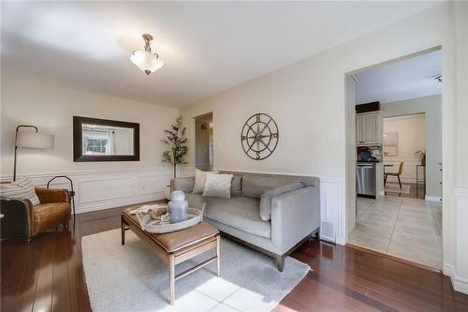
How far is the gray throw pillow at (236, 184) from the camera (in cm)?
306.2
